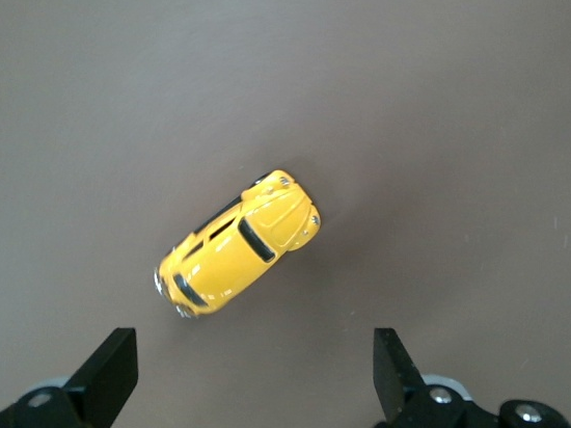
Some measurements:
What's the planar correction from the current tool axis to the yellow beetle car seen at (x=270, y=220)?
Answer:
right by 0.4cm, then up by 3.4cm
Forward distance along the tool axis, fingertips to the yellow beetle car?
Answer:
7.2cm
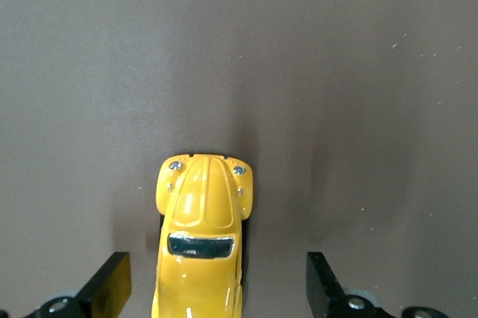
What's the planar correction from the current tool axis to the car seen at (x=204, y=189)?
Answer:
left by 0.5cm, then up by 4.0cm
